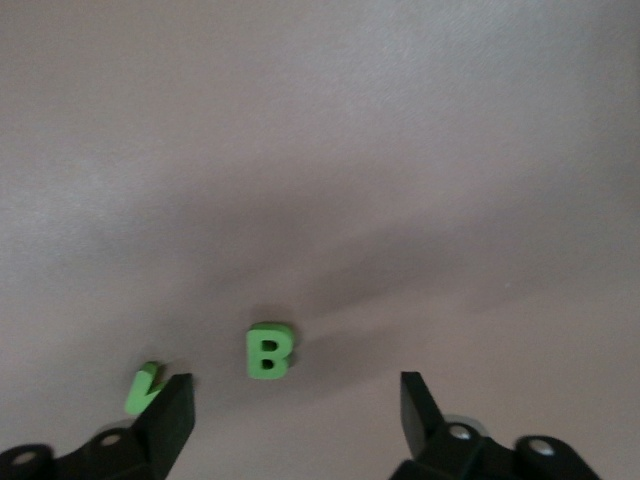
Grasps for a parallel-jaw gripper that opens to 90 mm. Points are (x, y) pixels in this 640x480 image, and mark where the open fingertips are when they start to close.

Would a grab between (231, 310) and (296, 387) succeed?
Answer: Yes

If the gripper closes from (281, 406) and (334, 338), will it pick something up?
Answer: No

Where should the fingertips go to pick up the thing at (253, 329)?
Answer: [[230, 348], [312, 348]]

